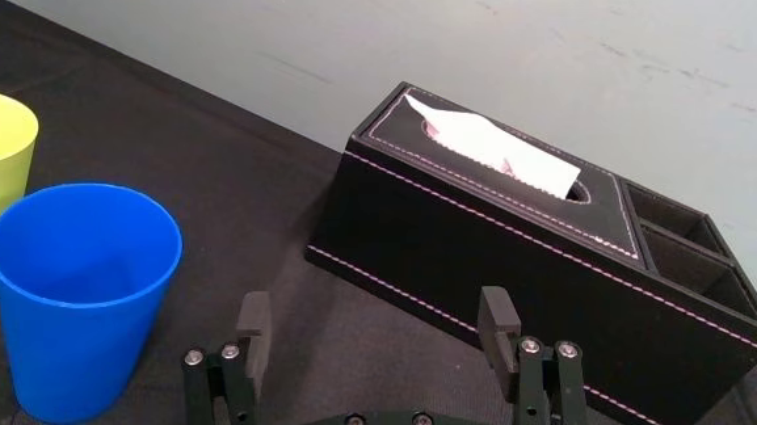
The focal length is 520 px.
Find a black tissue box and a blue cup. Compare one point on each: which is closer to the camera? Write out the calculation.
Black tissue box: pixel (618, 269), depth ≈ 26.4 cm
Blue cup: pixel (81, 255), depth ≈ 22.1 cm
Comparison: 22.1 < 26.4
Closer: blue cup
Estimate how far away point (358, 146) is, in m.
0.29
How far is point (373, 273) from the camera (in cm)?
32.0
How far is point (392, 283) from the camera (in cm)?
31.8
